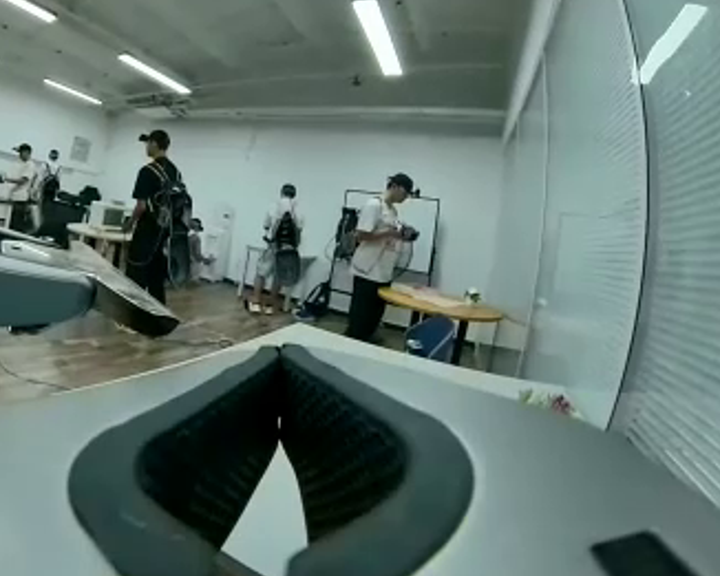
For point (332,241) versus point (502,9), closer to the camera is point (502,9).
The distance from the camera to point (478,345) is 3.77 meters.
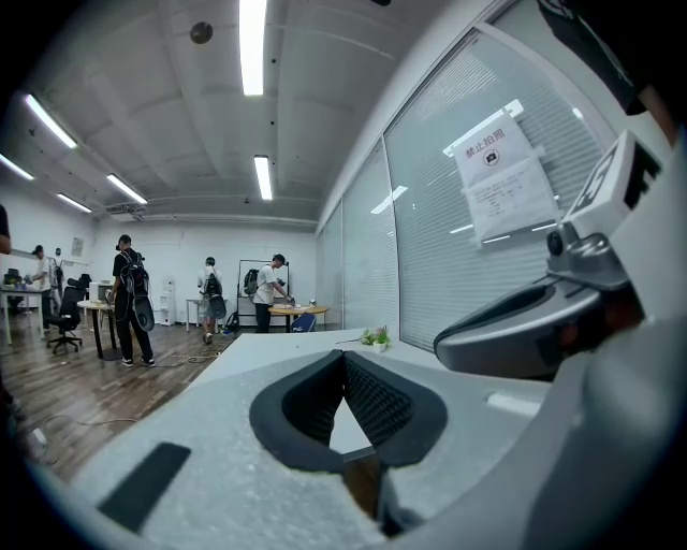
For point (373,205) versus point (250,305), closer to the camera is point (373,205).
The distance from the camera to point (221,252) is 3.50 meters.
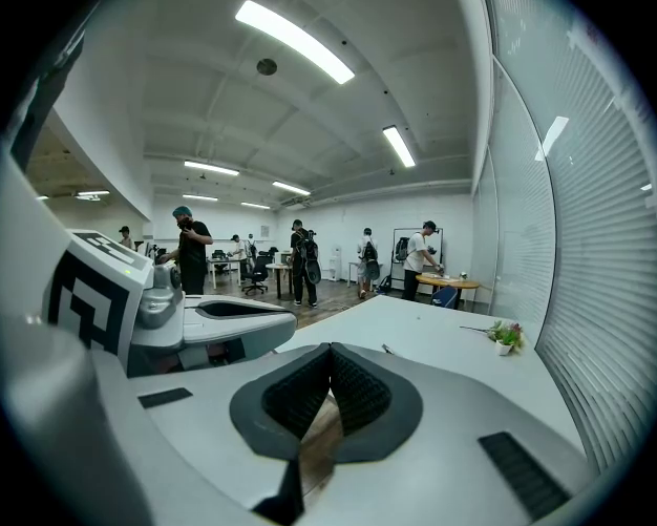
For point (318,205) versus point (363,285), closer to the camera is point (363,285).
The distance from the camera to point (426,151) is 2.96 meters.
